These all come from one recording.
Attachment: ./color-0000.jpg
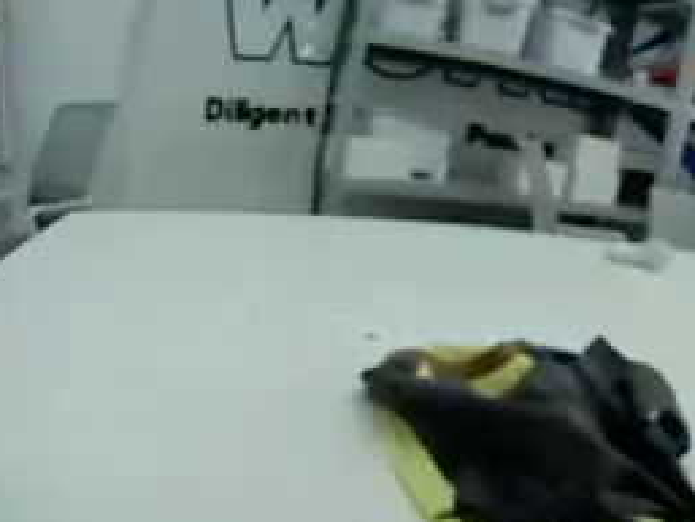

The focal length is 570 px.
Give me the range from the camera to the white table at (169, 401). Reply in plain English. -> Somewhere near 39.3 centimetres.
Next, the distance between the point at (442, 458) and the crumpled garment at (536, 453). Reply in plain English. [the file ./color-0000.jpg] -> Estimated: 6.1 centimetres.
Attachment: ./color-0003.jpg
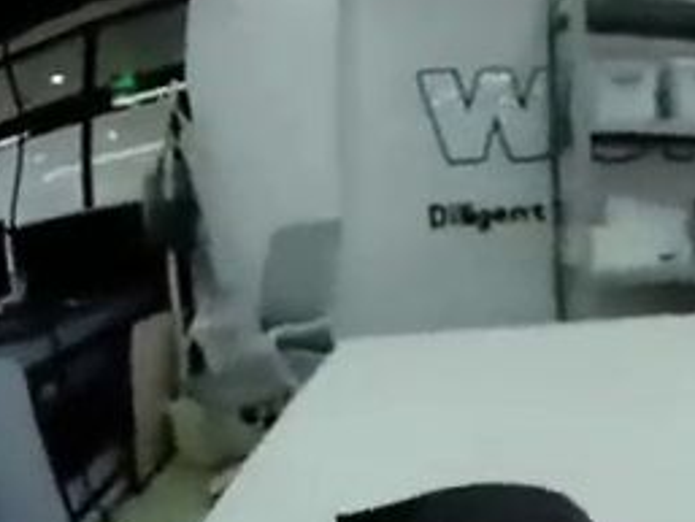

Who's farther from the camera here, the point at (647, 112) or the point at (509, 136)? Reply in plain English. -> The point at (509, 136) is farther.
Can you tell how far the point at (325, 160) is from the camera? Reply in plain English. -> Close to 240.9 centimetres.
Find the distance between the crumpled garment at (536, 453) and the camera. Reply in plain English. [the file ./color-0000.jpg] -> Roughly 27.0 centimetres from the viewpoint.
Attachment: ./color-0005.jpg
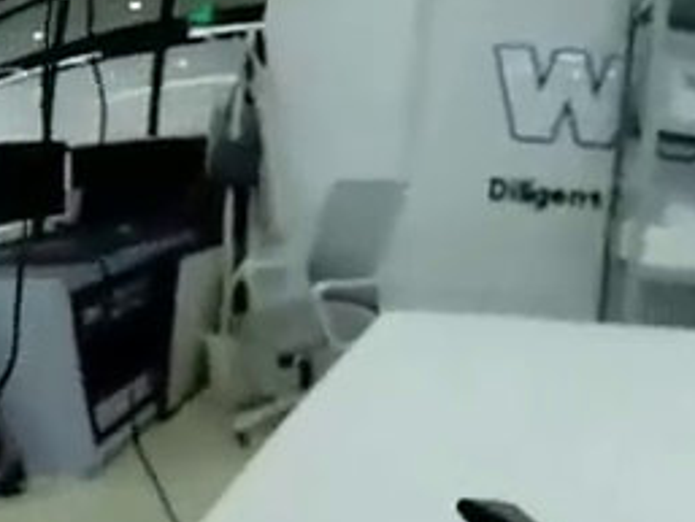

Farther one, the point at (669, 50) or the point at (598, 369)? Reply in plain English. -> The point at (669, 50) is further.
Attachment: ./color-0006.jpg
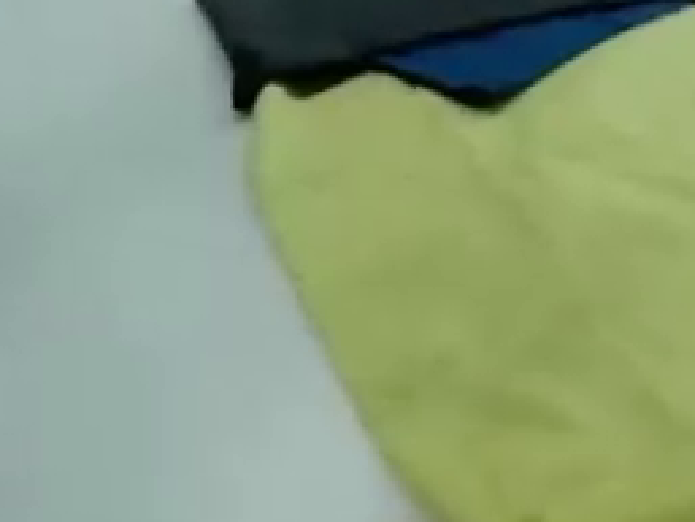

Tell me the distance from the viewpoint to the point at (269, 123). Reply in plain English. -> Close to 23.3 centimetres.
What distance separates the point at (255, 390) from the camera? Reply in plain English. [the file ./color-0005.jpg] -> Approximately 244.3 centimetres.
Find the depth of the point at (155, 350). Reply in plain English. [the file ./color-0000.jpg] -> 47.4 centimetres or so.
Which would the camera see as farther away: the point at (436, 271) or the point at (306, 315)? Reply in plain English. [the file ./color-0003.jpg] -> The point at (436, 271) is deeper.
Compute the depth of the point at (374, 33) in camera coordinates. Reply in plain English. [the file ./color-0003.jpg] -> Around 260.1 centimetres.
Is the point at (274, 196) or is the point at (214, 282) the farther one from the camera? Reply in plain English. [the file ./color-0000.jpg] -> The point at (274, 196) sits farther back.
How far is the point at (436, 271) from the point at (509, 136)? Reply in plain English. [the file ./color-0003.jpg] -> About 70.3 centimetres.
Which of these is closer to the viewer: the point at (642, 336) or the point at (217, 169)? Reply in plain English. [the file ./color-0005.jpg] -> the point at (642, 336)
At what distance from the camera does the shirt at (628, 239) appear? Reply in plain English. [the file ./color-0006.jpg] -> Approximately 17.3 centimetres.
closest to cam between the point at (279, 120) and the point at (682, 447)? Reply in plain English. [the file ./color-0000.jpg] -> It looks like the point at (682, 447) is nearer.
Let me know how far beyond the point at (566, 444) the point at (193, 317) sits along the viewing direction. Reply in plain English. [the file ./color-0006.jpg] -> By about 5.4 centimetres.
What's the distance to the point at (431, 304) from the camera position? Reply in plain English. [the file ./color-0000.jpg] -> Maybe 63.5 centimetres.
